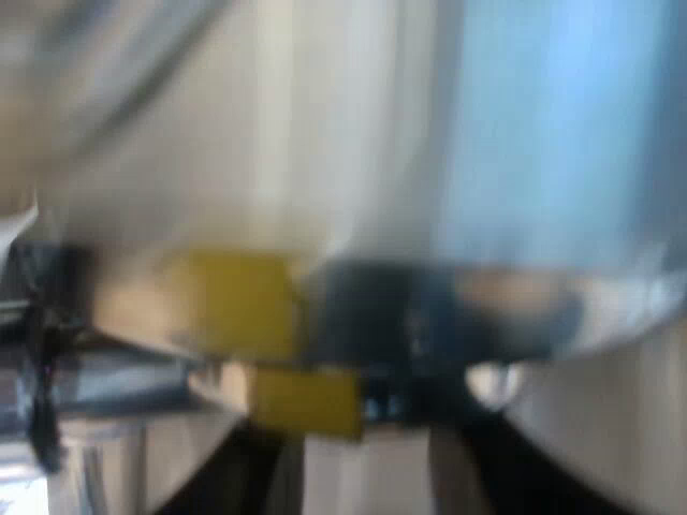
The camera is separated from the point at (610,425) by 16.8 centimetres.
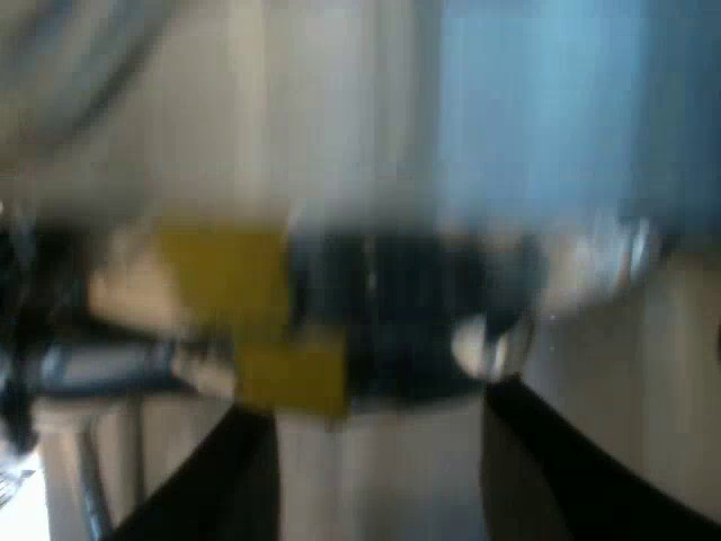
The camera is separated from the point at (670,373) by 17.9 centimetres.
